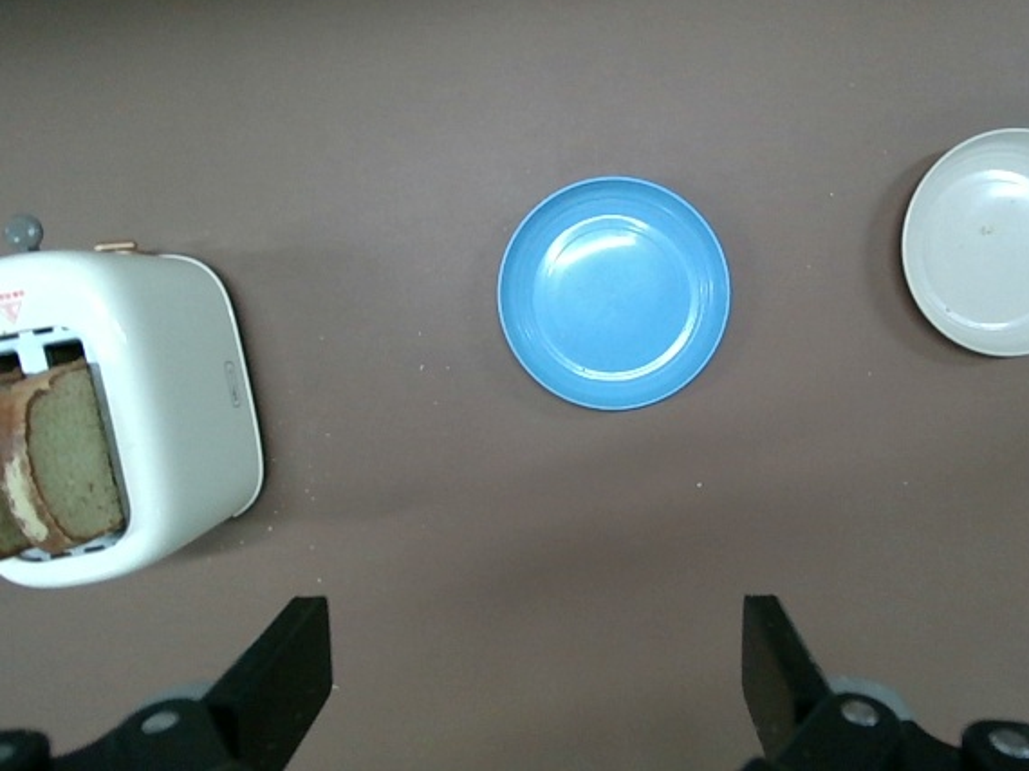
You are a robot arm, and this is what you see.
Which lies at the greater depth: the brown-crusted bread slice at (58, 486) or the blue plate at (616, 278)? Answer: The blue plate
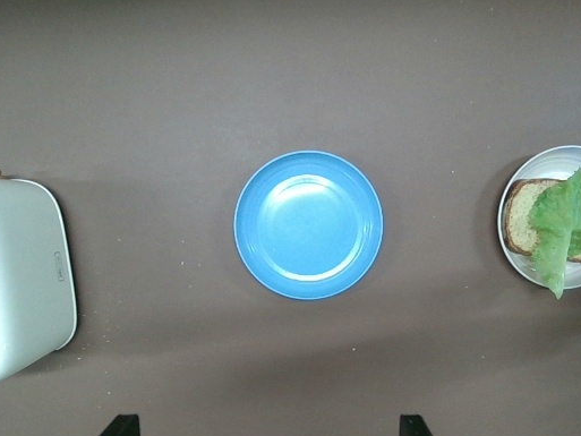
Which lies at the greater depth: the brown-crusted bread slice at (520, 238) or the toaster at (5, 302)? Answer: The brown-crusted bread slice
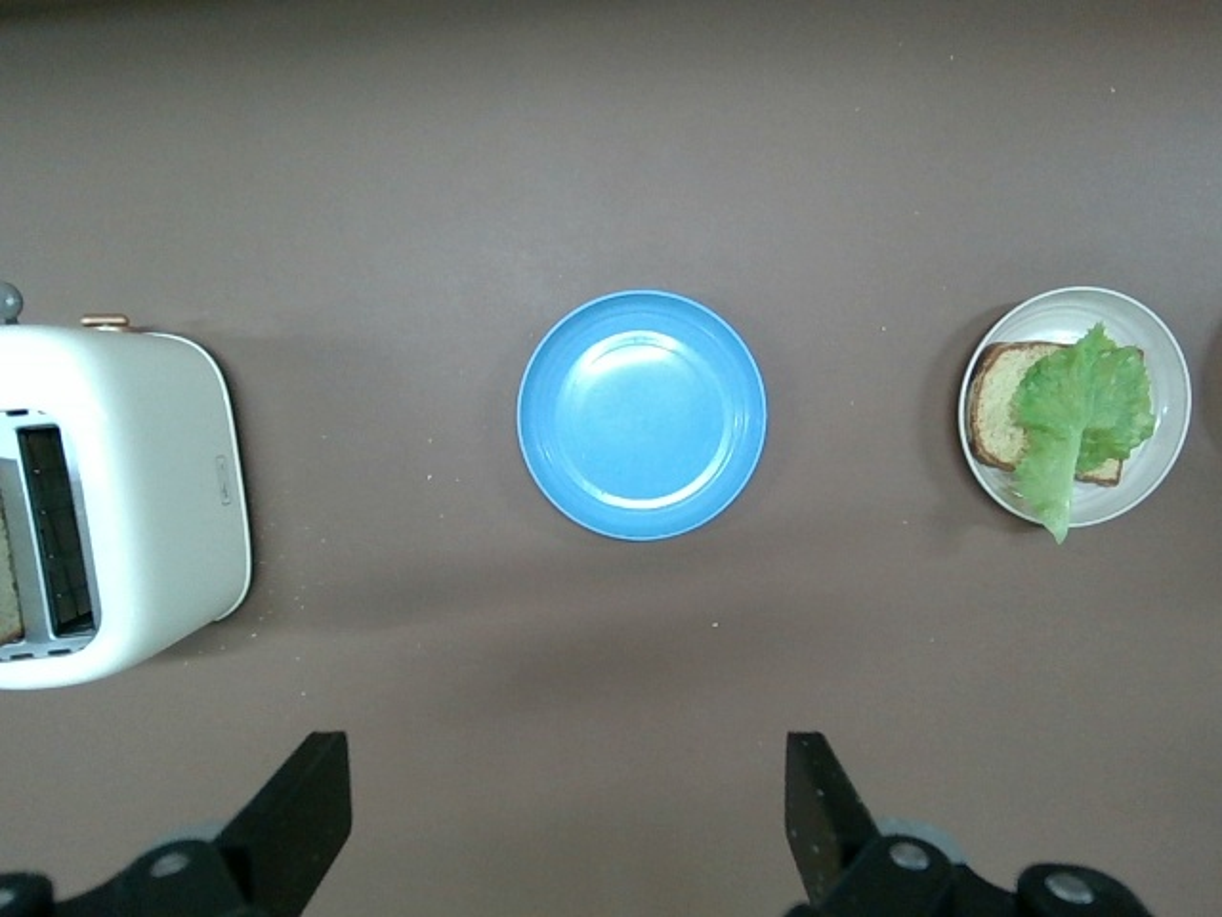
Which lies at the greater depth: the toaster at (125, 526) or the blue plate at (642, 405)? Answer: The blue plate
